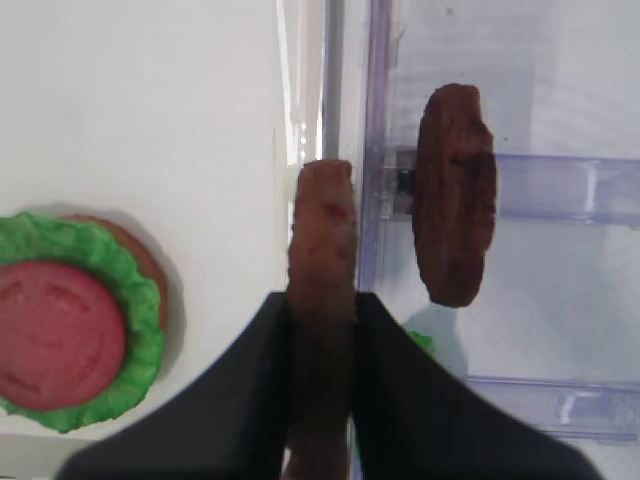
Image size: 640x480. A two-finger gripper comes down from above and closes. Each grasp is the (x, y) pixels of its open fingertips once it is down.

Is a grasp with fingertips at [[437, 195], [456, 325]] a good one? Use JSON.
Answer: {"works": false, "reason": "finger_hits_object"}

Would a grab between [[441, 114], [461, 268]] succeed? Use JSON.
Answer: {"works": false, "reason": "too_narrow"}

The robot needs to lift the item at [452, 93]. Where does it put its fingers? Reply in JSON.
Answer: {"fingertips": [[401, 193], [501, 194]]}

